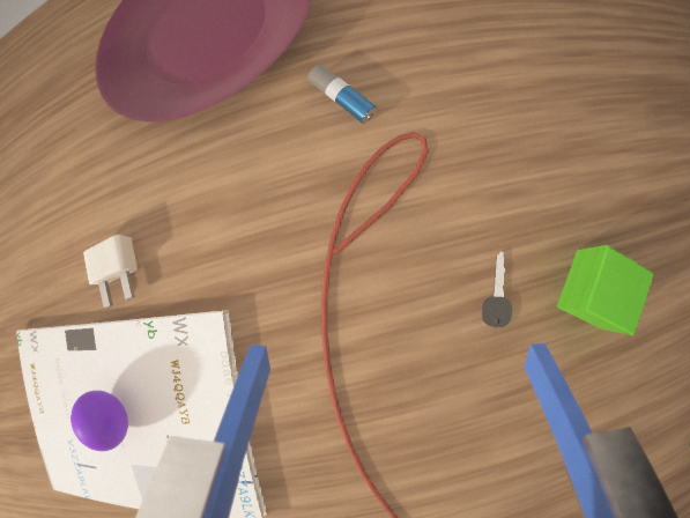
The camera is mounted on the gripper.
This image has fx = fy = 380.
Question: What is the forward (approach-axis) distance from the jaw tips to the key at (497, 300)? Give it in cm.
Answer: Approximately 9.1 cm

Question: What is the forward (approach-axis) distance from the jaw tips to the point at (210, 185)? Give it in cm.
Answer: Approximately 13.6 cm

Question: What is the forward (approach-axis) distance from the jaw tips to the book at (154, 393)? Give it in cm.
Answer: Approximately 5.9 cm

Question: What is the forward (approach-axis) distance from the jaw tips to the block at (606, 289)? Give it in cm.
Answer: Approximately 6.1 cm

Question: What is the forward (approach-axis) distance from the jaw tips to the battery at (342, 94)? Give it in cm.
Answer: Approximately 14.7 cm

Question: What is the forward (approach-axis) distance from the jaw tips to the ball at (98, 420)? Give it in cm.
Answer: Approximately 2.2 cm

